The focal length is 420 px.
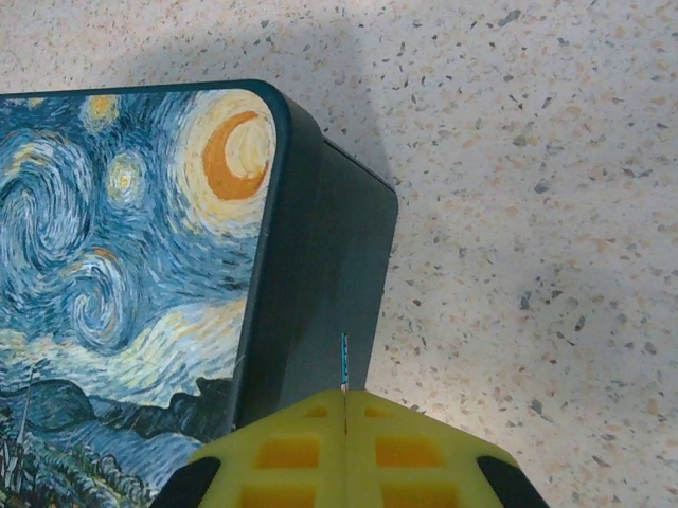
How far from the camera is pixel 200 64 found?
207mm

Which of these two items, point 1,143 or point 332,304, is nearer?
point 332,304

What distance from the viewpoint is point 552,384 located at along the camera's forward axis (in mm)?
124

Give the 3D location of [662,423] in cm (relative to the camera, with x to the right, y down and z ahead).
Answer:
(8.7, 4.5, 11.1)

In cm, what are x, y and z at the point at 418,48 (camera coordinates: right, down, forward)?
(2.9, -7.9, 15.4)

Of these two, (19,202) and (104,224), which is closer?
(104,224)

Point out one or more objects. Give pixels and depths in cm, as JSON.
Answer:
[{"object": "table", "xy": [509, 160], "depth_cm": 13.6}, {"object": "box", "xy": [117, 245], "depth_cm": 10.5}]

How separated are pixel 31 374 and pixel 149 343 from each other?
5.2cm

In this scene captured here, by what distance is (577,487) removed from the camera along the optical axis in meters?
0.119

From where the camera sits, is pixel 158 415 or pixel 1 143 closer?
pixel 158 415

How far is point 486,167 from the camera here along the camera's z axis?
0.456ft

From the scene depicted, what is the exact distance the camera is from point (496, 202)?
0.137 meters

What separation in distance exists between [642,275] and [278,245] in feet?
0.340

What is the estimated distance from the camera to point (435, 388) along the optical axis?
140 millimetres

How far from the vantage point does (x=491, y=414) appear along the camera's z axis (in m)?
0.131

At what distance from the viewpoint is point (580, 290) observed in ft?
0.405

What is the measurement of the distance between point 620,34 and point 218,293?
13.9cm

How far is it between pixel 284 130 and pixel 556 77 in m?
0.100
